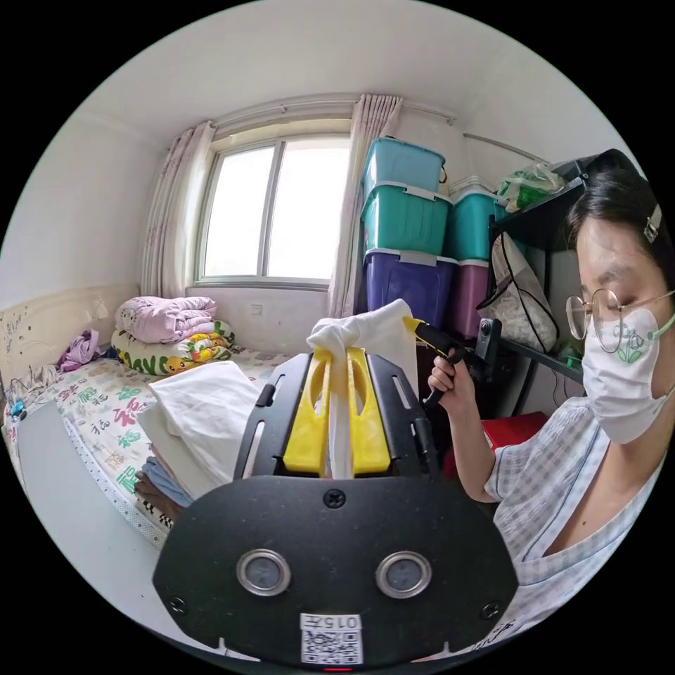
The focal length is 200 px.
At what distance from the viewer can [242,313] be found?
5.485 feet

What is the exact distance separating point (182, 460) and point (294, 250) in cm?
179.4

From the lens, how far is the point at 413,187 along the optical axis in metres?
0.759

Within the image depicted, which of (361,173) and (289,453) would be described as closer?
(289,453)

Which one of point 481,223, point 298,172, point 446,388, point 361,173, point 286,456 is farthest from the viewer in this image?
point 298,172

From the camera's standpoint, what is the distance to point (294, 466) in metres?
0.060

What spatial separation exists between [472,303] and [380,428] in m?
0.983

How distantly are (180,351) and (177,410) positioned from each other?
97.0 cm

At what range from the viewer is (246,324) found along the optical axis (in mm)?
1703

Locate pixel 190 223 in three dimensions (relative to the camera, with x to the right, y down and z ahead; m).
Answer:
(-1.559, -1.248, 1.459)

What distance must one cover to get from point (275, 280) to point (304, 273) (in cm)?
27.5

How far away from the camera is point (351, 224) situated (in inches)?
47.66

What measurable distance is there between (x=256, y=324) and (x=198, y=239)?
49.50 inches

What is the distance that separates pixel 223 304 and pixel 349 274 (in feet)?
3.980

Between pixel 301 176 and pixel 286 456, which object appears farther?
pixel 301 176

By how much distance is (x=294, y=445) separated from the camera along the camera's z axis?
0.067 metres

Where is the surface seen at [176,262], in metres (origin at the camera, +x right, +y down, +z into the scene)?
(-1.629, -0.800, 1.442)

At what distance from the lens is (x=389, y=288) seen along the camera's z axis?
2.953 feet

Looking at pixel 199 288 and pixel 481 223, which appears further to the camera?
pixel 199 288

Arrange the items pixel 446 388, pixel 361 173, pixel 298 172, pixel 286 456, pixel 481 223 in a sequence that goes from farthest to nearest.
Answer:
1. pixel 298 172
2. pixel 361 173
3. pixel 481 223
4. pixel 446 388
5. pixel 286 456

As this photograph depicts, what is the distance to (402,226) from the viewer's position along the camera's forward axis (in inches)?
32.73

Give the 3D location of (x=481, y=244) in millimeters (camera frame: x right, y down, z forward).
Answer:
(675, -477, 735)

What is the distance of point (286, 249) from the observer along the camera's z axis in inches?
66.87
